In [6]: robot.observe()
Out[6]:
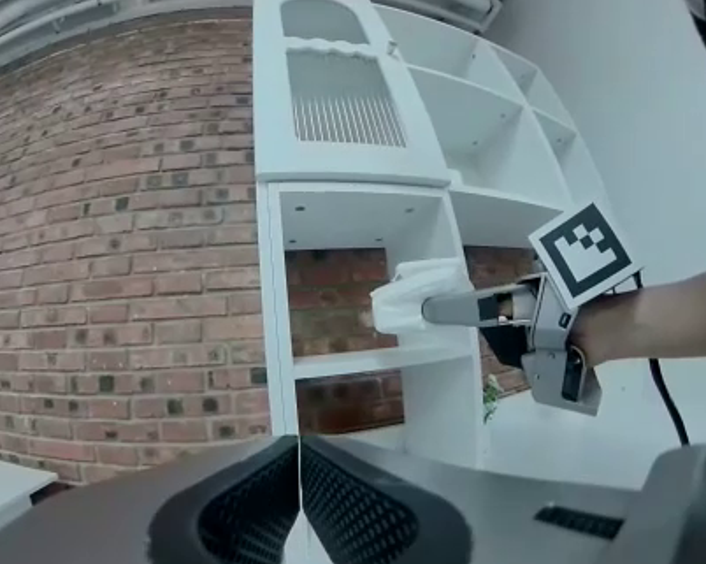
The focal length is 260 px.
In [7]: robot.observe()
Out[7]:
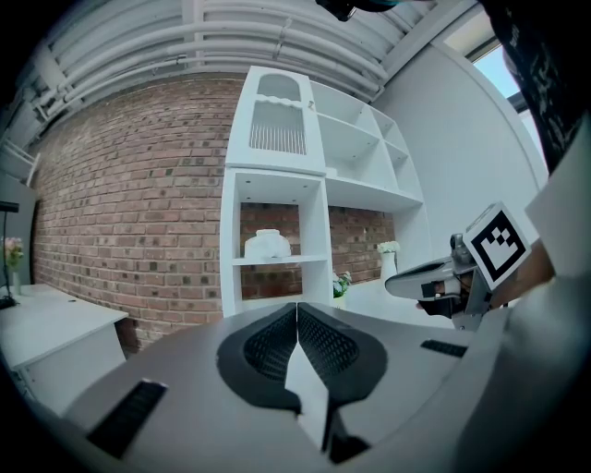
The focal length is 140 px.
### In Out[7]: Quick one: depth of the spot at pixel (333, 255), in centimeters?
75.1

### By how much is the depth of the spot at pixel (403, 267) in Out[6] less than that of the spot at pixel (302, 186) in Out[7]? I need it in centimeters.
14.5

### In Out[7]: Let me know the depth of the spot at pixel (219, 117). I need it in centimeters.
63.4

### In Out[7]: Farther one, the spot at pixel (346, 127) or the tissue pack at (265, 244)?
spot at pixel (346, 127)

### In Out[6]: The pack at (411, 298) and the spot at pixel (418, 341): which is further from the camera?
spot at pixel (418, 341)

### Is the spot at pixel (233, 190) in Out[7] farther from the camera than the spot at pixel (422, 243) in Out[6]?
No

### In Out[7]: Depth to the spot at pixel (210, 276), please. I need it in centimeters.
54.7

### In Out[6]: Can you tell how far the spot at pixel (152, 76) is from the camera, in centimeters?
63.1

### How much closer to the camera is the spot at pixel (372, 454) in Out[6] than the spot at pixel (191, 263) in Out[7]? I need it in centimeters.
44.0

